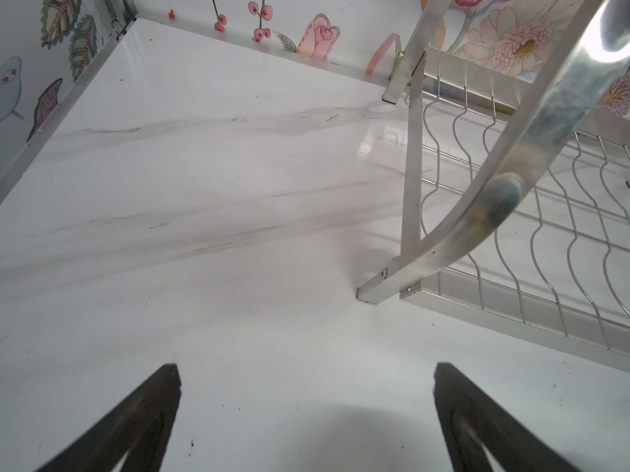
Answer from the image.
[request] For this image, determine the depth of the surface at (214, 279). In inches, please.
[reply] 8.8 inches.
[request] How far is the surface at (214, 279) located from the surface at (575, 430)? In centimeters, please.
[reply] 33.5 centimeters.
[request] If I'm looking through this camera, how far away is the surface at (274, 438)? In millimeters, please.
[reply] 192 millimeters.
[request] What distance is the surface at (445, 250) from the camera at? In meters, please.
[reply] 0.146 meters.
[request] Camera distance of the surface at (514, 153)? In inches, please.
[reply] 4.2 inches.
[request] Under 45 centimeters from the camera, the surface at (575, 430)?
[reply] Yes.
